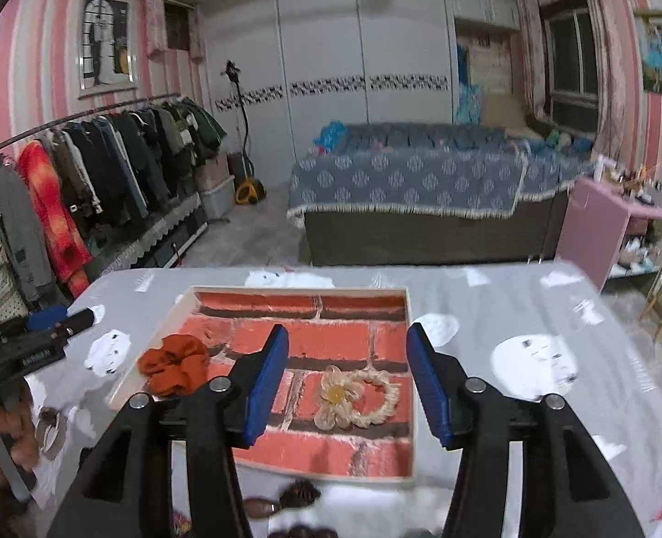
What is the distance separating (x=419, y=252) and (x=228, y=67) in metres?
2.596

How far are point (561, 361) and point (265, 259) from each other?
1.926 meters

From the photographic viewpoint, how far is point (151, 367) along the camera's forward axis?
28.0 centimetres

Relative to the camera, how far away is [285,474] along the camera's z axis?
192 millimetres

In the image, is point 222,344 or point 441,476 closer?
point 441,476

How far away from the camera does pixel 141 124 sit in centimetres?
139.0

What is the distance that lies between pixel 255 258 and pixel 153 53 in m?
2.280

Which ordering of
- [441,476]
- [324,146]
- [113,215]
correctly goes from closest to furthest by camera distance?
[441,476], [113,215], [324,146]

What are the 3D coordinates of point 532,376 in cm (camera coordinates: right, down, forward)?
(21.5, 11.8, 23.3)

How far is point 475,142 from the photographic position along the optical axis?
91.55 inches

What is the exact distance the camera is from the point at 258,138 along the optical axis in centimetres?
316.8

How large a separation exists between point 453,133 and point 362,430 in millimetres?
3028

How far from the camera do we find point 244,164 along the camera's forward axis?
2983mm

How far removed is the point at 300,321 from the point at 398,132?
9.499ft

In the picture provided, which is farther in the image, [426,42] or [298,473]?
[426,42]

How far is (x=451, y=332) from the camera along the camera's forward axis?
310mm

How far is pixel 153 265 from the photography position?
1.803 m

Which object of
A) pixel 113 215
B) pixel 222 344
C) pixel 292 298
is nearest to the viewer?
pixel 222 344

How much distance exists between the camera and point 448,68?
244.3 centimetres

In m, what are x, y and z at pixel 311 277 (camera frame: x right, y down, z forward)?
(-0.031, 0.013, 0.452)

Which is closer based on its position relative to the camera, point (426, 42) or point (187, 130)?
point (187, 130)

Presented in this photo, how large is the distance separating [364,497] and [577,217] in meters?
1.791

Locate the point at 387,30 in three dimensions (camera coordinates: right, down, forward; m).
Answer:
(0.591, -2.645, 2.282)
